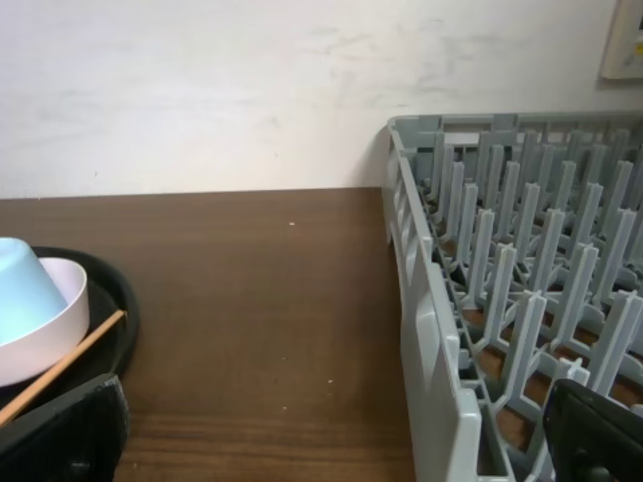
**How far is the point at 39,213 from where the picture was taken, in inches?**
23.8

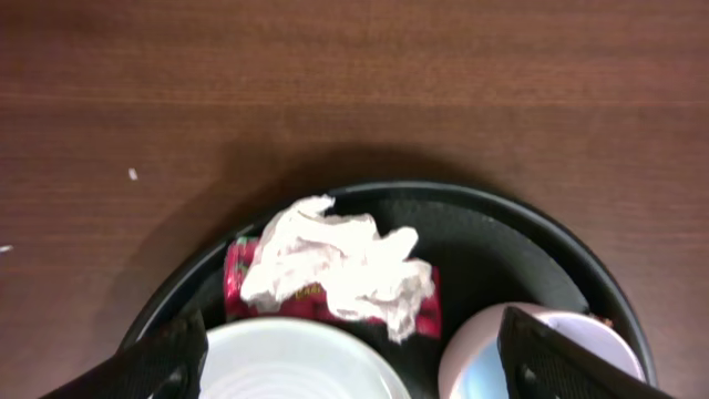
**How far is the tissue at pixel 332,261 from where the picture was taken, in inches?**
8.1

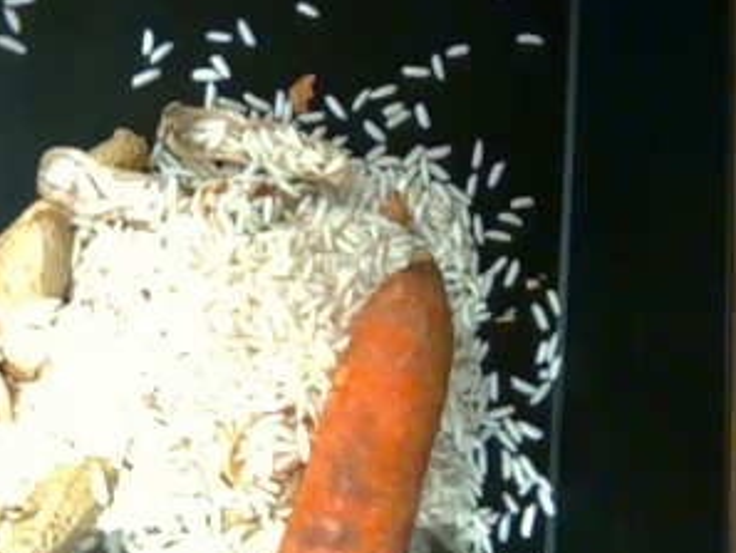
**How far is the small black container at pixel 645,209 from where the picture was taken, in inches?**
7.2

